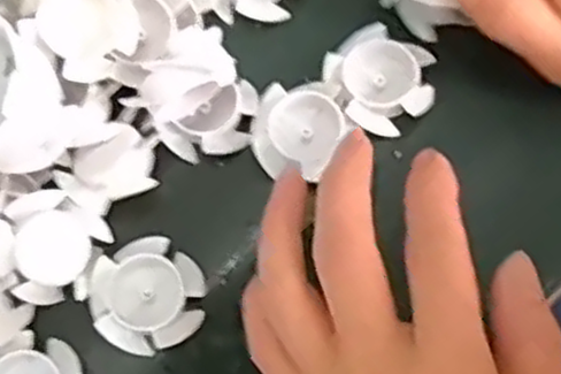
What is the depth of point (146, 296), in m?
0.298
